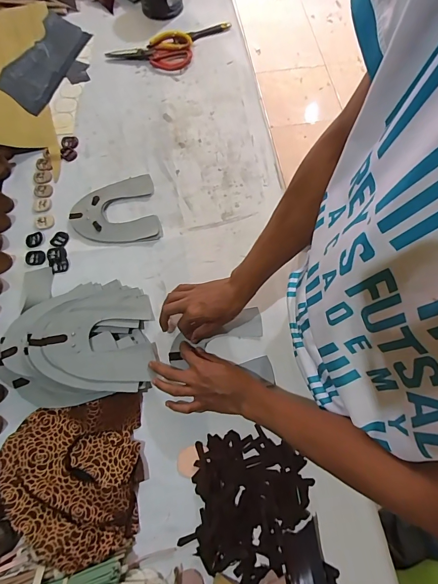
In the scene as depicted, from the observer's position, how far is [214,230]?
0.672 meters

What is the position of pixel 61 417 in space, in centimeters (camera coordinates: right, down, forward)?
(-24.5, 19.4, 52.7)

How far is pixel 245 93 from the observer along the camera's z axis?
823 millimetres

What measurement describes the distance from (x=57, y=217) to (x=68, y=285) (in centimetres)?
15.2

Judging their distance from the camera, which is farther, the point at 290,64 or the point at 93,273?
the point at 290,64

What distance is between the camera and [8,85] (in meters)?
0.749

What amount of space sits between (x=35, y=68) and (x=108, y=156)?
1.003 feet

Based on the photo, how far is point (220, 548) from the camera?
47.9 cm

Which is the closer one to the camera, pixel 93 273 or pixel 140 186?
pixel 93 273

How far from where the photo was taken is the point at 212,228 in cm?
67.3

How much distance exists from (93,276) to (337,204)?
0.469 meters

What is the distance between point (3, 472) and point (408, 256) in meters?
0.580

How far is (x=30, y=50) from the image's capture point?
81.4cm

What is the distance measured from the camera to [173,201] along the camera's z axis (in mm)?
699

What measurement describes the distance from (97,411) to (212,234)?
0.374m

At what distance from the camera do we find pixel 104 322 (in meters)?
0.566

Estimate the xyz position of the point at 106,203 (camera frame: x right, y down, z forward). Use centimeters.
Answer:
(-23.0, -18.0, 69.4)

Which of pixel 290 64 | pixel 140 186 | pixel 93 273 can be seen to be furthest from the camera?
pixel 290 64

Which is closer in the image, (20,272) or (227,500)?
(227,500)

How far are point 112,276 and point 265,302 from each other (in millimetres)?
288

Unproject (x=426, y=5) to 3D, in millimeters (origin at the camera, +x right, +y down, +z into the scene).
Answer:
(120, -165, 195)

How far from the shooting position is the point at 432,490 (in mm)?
253

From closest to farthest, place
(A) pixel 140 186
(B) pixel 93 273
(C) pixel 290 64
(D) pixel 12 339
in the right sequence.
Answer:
(D) pixel 12 339, (B) pixel 93 273, (A) pixel 140 186, (C) pixel 290 64
